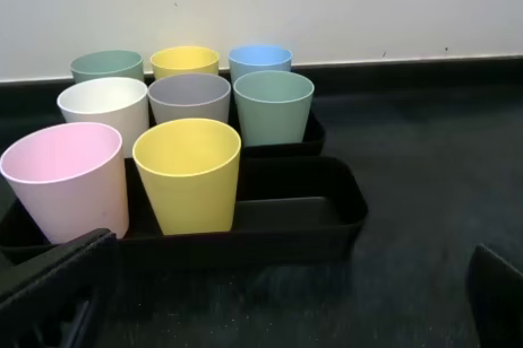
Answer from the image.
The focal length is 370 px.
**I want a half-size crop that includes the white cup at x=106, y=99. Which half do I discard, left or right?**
right

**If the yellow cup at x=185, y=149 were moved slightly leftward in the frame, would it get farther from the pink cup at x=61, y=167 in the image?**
no

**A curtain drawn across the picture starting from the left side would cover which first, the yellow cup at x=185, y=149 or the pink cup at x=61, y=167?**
the pink cup

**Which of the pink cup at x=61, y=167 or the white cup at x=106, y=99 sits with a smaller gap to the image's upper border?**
the white cup

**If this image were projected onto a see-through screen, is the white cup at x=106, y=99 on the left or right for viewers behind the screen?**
right

